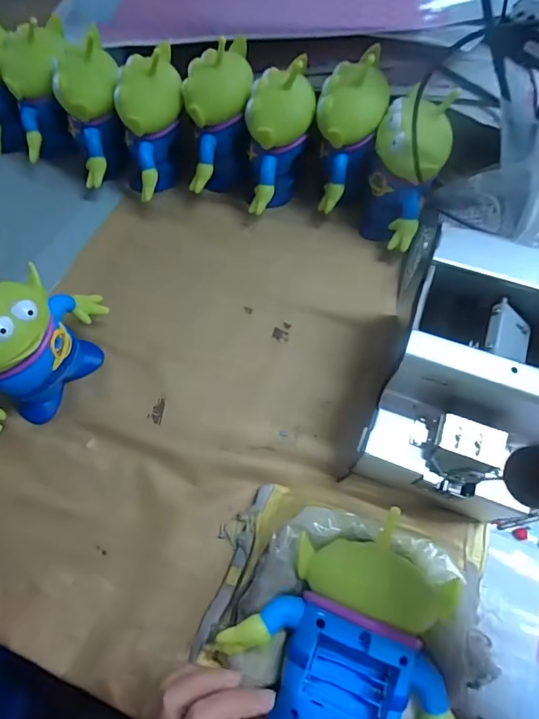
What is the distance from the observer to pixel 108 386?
16.89 inches

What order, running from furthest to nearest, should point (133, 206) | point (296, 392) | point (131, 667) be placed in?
point (133, 206), point (296, 392), point (131, 667)

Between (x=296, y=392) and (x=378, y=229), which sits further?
(x=378, y=229)

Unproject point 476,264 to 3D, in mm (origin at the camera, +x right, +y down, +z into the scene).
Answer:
(152, -70, 314)

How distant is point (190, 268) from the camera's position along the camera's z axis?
49.5 cm

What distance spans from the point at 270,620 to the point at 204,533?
0.104 m

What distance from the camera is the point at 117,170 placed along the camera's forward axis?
55.2 centimetres

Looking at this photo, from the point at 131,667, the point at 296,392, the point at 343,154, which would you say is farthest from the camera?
the point at 343,154

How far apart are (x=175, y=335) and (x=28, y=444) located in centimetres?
17.6

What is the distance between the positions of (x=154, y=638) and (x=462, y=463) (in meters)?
0.278

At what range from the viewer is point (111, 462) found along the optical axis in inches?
15.84

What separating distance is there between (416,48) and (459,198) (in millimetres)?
172

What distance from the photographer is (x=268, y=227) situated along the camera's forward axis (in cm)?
52.2

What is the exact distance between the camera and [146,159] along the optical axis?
49.4 cm

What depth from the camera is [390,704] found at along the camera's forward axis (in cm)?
26.5

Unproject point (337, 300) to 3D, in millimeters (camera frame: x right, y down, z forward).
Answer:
(75, -65, 477)

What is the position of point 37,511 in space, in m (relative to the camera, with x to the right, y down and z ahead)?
(-0.211, 0.138, 0.389)

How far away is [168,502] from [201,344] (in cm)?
15.9

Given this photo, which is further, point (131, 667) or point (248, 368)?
point (248, 368)

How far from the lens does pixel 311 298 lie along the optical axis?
1.568ft

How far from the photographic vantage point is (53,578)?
14.38 inches
